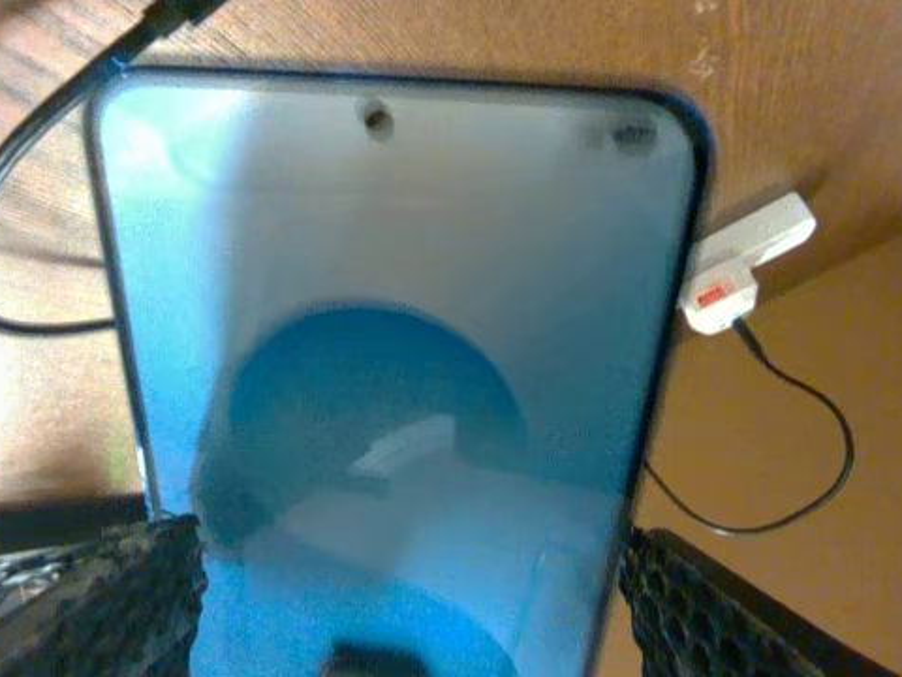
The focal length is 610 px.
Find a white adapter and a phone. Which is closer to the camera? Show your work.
White adapter: pixel (718, 298), depth ~ 42.3 cm
Phone: pixel (397, 243), depth ~ 7.6 cm
Comparison: 7.6 < 42.3
Answer: phone
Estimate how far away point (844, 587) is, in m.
0.670
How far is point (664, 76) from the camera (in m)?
0.241
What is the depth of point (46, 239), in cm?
19.1
